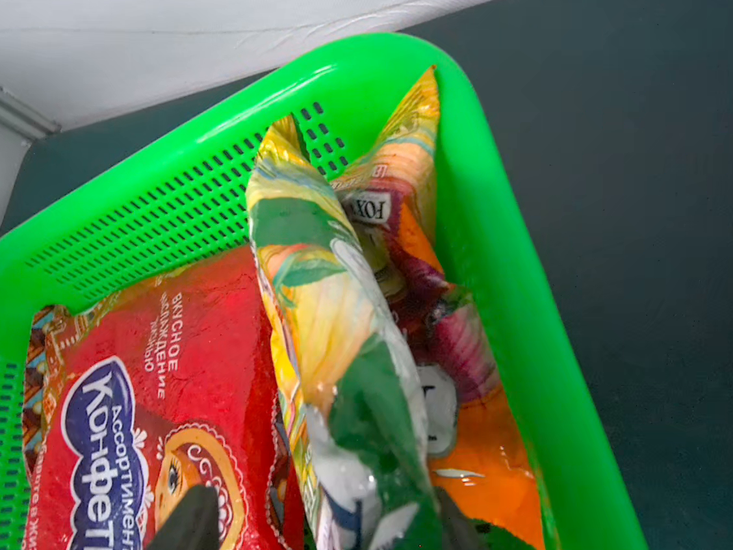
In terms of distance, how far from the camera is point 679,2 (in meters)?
0.273

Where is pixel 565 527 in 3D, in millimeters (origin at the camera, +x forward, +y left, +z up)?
(131, -52, -64)

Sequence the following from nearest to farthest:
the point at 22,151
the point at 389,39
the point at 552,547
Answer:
the point at 552,547, the point at 389,39, the point at 22,151

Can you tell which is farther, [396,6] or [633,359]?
[396,6]

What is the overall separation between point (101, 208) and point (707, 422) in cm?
32.5

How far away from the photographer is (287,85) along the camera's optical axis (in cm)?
21.6

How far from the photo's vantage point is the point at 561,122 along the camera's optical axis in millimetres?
271

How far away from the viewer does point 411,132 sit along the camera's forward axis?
0.173 metres

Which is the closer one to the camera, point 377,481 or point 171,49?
point 377,481

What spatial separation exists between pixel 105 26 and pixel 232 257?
28.7cm

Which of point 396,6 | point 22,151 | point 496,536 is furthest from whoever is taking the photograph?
point 22,151

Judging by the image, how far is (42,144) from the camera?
505mm

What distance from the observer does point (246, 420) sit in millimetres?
198

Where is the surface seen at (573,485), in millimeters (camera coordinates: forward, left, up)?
(129, -54, -53)

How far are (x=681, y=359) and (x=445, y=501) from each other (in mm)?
169

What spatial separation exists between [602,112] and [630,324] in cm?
11.2

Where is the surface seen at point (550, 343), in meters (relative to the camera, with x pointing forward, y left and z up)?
(0.138, -0.052, -0.018)

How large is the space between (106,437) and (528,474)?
215mm

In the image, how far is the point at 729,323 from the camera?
214 millimetres

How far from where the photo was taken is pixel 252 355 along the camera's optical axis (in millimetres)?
209

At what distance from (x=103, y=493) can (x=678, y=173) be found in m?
0.331

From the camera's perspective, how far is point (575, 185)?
0.256 metres

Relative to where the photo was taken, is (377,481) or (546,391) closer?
(377,481)
